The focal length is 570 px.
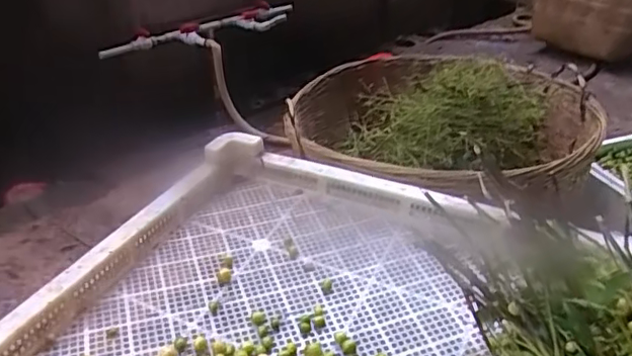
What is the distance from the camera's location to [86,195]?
157.5cm

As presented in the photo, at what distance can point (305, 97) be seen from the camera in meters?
1.21

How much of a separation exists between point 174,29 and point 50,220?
2.636ft

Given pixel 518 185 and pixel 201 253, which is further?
pixel 518 185

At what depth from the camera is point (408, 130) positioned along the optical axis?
107.1 centimetres

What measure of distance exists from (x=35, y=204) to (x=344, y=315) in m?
1.24

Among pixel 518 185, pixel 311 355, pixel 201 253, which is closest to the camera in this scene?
pixel 311 355

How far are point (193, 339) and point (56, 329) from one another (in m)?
0.14

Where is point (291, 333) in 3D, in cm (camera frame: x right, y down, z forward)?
(-2.6, 16.2, 59.5)

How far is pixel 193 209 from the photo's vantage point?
79.6cm

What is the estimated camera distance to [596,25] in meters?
1.94

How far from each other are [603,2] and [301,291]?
67.41 inches

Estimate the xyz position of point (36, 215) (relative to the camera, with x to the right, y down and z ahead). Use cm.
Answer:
(-74.7, 10.2, 152.9)

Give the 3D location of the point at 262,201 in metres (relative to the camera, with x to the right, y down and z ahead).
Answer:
(-0.076, 0.034, 0.813)

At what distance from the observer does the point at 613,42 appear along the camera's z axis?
195.9cm

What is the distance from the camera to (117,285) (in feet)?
2.17

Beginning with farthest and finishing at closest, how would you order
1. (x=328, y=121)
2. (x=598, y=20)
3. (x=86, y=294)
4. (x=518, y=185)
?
(x=598, y=20), (x=328, y=121), (x=518, y=185), (x=86, y=294)

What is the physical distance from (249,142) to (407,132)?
35.6 centimetres

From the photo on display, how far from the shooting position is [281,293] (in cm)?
65.3

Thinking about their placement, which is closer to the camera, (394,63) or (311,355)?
(311,355)

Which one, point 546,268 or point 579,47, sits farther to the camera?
point 579,47

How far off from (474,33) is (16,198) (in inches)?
70.54

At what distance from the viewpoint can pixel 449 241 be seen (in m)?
0.70
